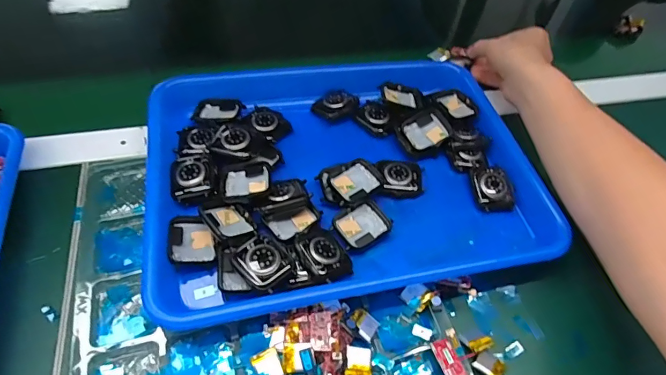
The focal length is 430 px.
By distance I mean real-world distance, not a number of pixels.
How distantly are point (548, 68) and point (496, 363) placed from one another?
0.27 m

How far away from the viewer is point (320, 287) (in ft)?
1.01

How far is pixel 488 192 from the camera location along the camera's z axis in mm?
376

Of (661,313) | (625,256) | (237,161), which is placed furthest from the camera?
(237,161)

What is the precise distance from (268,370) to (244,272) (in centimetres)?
6.8

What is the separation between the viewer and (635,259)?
0.28 m

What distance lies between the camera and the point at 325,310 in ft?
1.01

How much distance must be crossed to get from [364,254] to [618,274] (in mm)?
179

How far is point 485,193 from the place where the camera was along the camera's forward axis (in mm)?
376

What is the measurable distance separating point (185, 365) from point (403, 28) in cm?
205.9

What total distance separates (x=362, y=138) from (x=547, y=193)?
169 mm

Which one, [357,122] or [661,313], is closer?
[661,313]

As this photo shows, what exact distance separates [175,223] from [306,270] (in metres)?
0.11

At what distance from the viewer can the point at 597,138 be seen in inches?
13.17

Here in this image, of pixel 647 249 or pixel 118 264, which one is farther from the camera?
pixel 118 264

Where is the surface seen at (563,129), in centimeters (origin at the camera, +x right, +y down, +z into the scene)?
(19.4, -4.9, 36.1)

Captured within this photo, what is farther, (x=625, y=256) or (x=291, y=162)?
(x=291, y=162)

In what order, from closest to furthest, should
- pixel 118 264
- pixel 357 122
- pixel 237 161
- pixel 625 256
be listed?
pixel 625 256 → pixel 118 264 → pixel 237 161 → pixel 357 122

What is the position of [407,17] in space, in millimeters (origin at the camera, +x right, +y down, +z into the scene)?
(359, -812, 2054)

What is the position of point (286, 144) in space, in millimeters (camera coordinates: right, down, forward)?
(-43, -40, 400)

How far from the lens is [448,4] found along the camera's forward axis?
74.23 inches

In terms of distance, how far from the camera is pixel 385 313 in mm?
327

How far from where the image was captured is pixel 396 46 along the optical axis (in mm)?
2134
